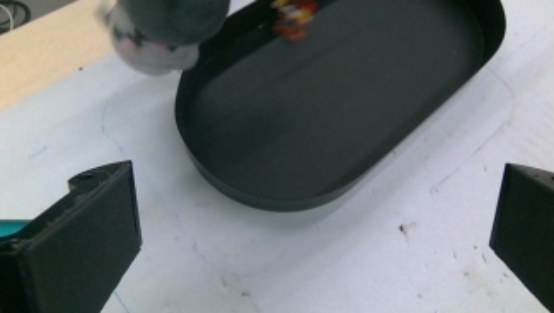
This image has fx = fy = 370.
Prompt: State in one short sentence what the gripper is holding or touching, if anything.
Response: The gripper's jaws are open and don't appear to be holding anything.

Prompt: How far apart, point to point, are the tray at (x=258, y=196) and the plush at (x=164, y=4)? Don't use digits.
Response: five inches

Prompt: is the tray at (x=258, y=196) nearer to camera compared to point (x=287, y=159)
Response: yes

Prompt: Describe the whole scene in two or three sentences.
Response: A black oval tray with low sides sits on a scuffed, whitish work surface, with a small red, orange and yellow object near its far edge. A blurry grey and dark object with a touch of pink is at the upper left, beside the tray. Black gripper jaws show at the left and right edges, and a strip of light wood and a bit of teal are visible on the left.

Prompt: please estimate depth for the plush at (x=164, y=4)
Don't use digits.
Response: six inches

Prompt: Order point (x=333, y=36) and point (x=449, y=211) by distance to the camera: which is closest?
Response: point (x=449, y=211)

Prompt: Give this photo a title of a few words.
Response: Black oval tray between open gripper jaws

